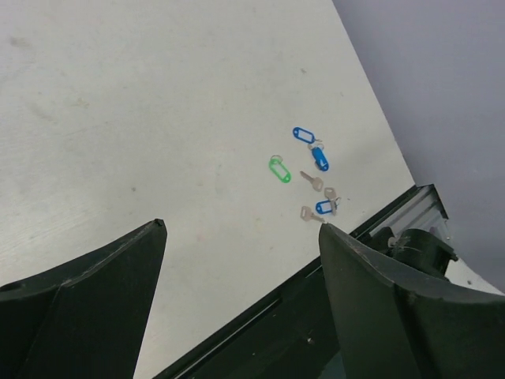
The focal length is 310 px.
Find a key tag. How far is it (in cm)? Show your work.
Position in the image: (276, 166)
Edge pixels: (272, 156), (286, 182)
Span in the image = √((286 − 272)² + (182 − 156)²) = 30 px
Actual span ≈ 5.1 cm
Distance = focal length × actual span ÷ span in the image = 310 × 5.1 ÷ 30 = 52.7 cm
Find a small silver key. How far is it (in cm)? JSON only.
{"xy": [316, 181], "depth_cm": 56.0}
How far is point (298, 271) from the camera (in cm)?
50.8
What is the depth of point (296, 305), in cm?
49.2
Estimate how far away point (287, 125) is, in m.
0.554
